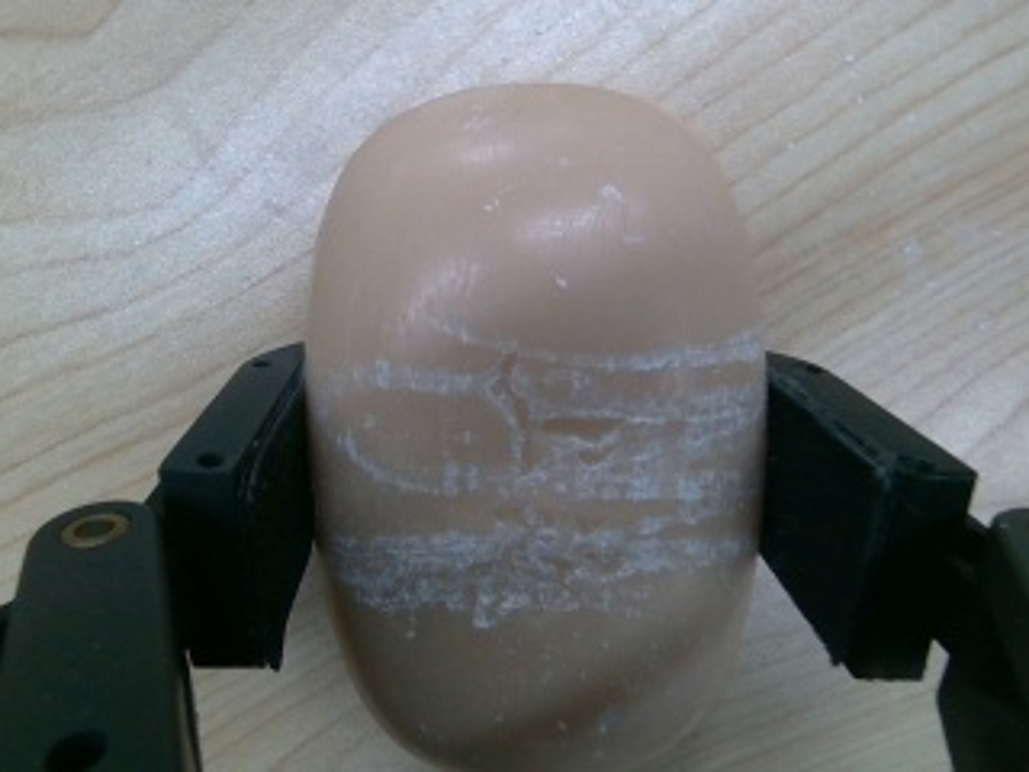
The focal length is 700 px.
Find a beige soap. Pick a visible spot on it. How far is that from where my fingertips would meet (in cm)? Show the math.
Where the fingertips would meet: at (519, 398), depth ≈ 11.2 cm
Beige soap: at (535, 349), depth ≈ 6.6 cm
Ahead = object depth − fingertip depth = 6.6 − 11.2 = -4.6 cm
Right of the fingertips ≈ -0.2 cm
Down from the fingertips ≈ -0.5 cm
Total distance = √(ahead² + right² + down²) = √((-4.6)² + (-0.2)² + (-0.5)²) = 4.6 cm
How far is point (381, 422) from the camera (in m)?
0.07
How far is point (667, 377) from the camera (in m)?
0.07
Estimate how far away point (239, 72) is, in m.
0.10
